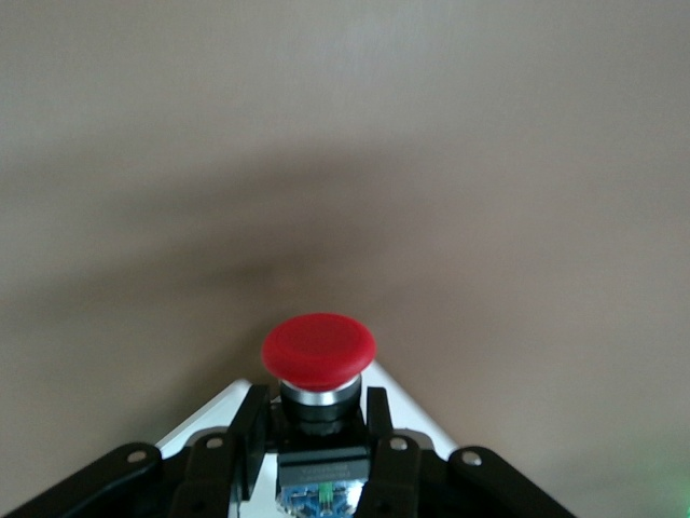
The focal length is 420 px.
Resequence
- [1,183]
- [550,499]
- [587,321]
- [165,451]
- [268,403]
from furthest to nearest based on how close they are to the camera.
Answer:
[587,321] > [1,183] > [165,451] > [268,403] > [550,499]

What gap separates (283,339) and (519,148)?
27.2cm

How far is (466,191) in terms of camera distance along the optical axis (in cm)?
34.6

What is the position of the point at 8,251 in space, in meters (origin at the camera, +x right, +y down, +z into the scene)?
(-0.289, -0.007, 0.351)

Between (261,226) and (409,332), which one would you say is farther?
(409,332)

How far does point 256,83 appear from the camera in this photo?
0.31 m

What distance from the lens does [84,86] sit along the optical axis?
0.31m

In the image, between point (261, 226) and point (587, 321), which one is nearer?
point (261, 226)

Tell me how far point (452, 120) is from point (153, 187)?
24.4 centimetres

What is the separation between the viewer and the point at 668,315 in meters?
0.40

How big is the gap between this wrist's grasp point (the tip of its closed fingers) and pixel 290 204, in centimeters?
21.3

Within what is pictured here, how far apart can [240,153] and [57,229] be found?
0.17m

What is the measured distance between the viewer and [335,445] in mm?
147

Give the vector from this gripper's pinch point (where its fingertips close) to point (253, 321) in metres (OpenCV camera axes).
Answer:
(-0.075, -0.004, 0.219)

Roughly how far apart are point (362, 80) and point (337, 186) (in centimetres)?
8.2

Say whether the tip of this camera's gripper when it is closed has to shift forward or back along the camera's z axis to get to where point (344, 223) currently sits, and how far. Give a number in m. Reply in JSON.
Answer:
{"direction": "forward", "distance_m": 0.189}

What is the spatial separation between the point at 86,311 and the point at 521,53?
0.42 m

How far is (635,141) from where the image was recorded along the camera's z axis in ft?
1.10

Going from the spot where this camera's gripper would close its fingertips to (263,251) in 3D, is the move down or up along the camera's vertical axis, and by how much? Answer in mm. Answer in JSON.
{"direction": "up", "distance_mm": 67}

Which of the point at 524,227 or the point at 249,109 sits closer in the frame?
the point at 249,109

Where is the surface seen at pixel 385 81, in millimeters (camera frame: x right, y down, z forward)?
(28, -135, 313)

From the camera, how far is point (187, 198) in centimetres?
34.0

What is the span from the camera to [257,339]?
39.0cm

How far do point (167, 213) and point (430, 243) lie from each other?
0.22 meters

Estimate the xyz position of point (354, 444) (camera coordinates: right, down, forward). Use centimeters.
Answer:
(0.2, 6.5, 14.8)

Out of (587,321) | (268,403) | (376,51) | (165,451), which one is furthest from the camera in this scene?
(587,321)

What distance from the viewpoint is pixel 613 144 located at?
0.34m
